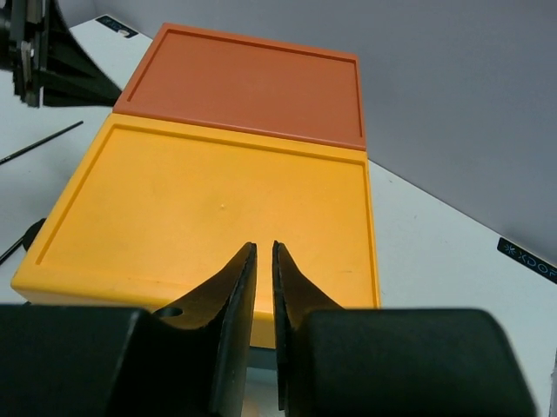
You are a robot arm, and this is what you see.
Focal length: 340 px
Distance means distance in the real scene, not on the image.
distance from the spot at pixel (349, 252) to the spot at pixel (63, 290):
18.6 cm
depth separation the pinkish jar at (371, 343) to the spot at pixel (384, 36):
pinkish jar not found
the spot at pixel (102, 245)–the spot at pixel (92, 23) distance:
78.9 cm
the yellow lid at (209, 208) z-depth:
25.1 cm
